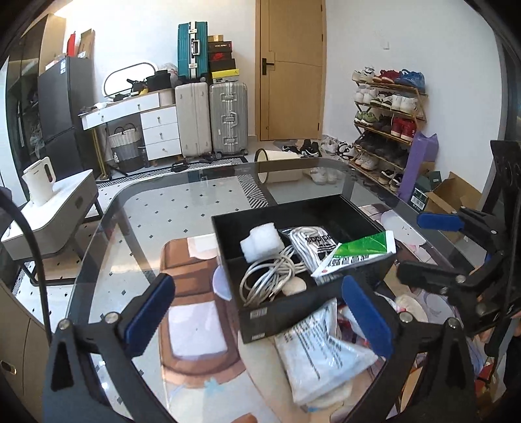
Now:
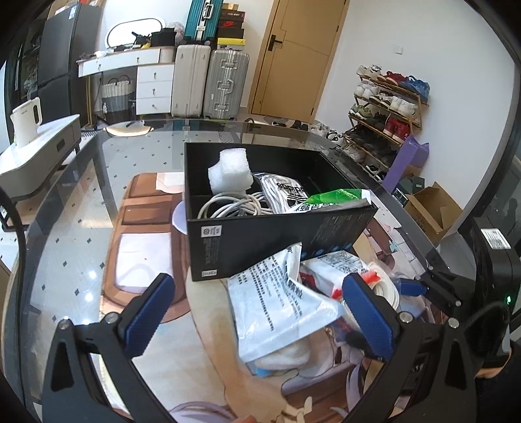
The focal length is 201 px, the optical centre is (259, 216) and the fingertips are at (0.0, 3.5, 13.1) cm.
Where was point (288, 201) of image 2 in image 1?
[318, 254]
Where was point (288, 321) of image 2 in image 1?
[331, 371]
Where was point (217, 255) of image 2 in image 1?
[264, 324]
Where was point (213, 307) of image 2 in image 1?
[266, 364]
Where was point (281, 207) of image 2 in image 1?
[313, 261]
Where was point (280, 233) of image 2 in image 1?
[316, 298]
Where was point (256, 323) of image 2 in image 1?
[305, 375]
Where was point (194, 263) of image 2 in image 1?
[244, 329]
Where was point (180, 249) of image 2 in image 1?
[227, 316]
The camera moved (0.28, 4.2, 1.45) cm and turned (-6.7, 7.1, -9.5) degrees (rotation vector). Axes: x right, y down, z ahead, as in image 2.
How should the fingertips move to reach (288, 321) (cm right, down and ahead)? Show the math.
Match in image 1: (331, 371)
Lens distortion: too large to triangulate
Depth by eye: about 11.1 cm
Right of the camera: about 1.8 cm
Down from the camera: about 6.5 cm
Offset = (right, down, depth) - fingertips = (1.8, 6.5, 11.1) - (0.0, 3.5, 13.1) = (1.8, 3.0, -2.0) cm
If I closed now, would that point be between the fingertips? no
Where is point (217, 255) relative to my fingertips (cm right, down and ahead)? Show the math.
Match in image 1: (264, 324)
Lens distortion: too large to triangulate
Depth by eye: about 14.2 cm
Right of the camera: about -3.1 cm
Down from the camera: about 2.9 cm
Offset = (right, down, depth) - fingertips = (-3.1, 2.9, 14.2) - (0.0, 3.5, 13.1) = (-3.1, -0.6, 1.1) cm
If I closed now, would that point be between the fingertips? maybe
